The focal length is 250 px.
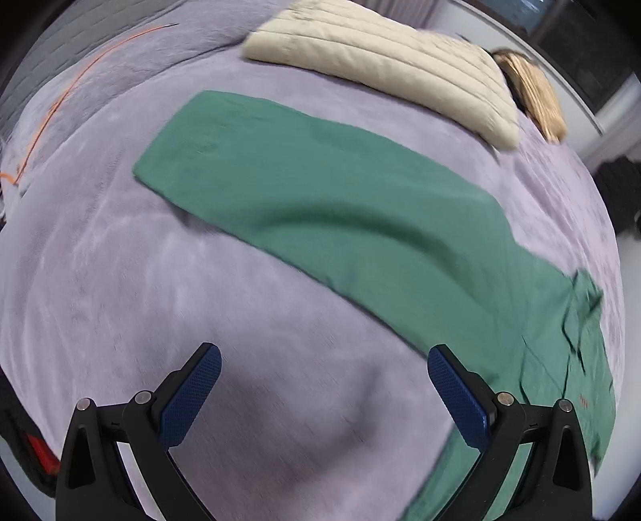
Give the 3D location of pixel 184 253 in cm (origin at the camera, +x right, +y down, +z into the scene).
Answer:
(-8.1, -1.1, 12.6)

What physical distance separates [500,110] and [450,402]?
1.044 ft

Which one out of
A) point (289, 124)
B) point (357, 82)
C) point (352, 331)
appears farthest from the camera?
point (357, 82)

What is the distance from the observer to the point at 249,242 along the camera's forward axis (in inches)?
5.39

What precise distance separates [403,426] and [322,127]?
0.745 ft

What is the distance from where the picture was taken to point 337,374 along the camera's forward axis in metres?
0.129

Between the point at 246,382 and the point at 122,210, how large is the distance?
0.452 feet

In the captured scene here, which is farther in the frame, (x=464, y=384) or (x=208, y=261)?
(x=208, y=261)

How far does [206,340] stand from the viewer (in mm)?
115

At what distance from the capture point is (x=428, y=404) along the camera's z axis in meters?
0.140

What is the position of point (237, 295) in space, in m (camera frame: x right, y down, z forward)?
(-0.047, 0.013, 0.127)

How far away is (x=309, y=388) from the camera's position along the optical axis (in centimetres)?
12.2

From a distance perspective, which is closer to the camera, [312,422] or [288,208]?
[312,422]

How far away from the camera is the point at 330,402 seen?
122mm

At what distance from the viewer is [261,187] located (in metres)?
0.148

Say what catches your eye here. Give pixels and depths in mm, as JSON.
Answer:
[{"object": "outstretched sleeve", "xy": [320, 192], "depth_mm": 157}]

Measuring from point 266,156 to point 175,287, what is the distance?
106 millimetres

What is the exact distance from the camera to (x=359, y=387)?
130 millimetres
